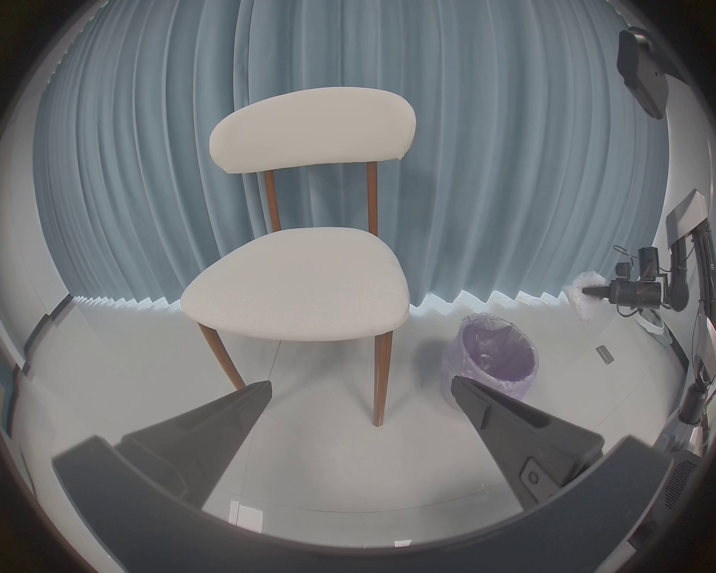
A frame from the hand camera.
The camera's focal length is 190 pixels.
**Question:** From where the camera stands, is the surface at [287, 175] or the surface at [327, 369] closer?
**Answer:** surface at [287, 175]

**Question:** i need the depth for the surface at [401, 232]
Report lengths in metres.
**Answer:** 0.724

**Question:** distance from camera to the surface at [204, 348]? Report lengths in metres.
**Answer:** 0.663

**Question:** 0.2 meters: is the surface at [470, 353] farther than that from the camera? Write 1 for yes and 0 for no.
**Answer:** 1

**Question:** i need the depth for the surface at [297, 241]
Report lengths in metres.
**Answer:** 0.439

